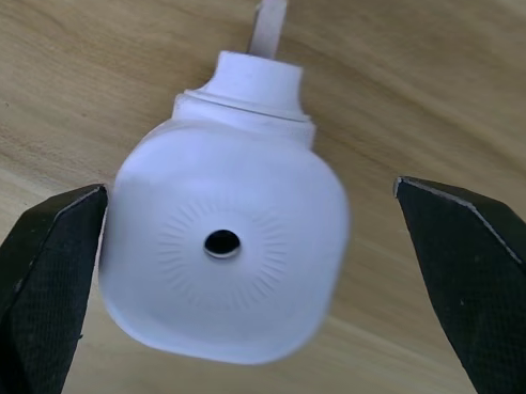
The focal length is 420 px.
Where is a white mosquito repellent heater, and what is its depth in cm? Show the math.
Pixel: (223, 243)
Opposite edges: (127, 157), (344, 194)
Apparent size = √((344 − 127)² + (194 − 157)²) = 220 px
Physical size ≈ 4.8 cm
Depth = focal length × physical size / apparent size = 420 × 4.8 / 220 = 9.2 cm
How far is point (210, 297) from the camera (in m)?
0.089
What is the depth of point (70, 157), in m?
0.126
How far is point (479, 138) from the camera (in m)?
0.130
